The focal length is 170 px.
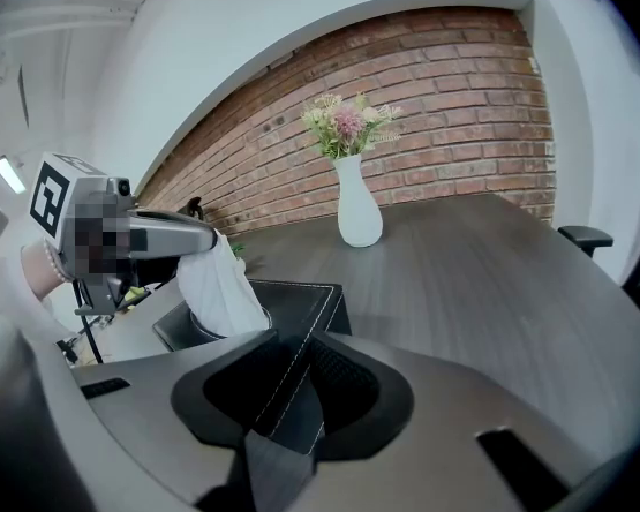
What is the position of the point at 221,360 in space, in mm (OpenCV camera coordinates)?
(-43, 49, 66)

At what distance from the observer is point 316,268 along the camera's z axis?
38.7 cm

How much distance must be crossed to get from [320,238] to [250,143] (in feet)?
1.896

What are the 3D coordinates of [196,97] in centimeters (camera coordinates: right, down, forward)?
(-53.1, -71.1, 47.9)

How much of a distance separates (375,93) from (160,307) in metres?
0.994

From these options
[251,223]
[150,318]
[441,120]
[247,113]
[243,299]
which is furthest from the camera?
[251,223]

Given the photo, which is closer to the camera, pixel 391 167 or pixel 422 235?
pixel 422 235

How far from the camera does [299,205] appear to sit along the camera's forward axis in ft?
2.502

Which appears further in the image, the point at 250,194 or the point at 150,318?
the point at 250,194

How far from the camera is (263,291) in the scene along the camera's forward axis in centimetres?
16.2

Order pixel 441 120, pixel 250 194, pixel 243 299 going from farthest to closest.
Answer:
pixel 250 194 > pixel 441 120 > pixel 243 299

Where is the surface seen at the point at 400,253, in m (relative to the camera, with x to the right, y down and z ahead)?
(0.166, -0.005, 0.347)

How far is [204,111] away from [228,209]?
0.548 m

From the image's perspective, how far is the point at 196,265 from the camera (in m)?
0.137

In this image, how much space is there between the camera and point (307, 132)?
23.11 inches

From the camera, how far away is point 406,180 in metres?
0.574

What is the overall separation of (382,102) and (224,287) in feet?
2.320

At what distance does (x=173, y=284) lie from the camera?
1.734ft

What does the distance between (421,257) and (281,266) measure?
0.318 metres

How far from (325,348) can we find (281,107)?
81.4 centimetres

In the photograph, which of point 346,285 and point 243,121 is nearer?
point 346,285

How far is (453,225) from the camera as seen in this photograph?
14.66 inches

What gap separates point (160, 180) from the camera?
3.279 feet
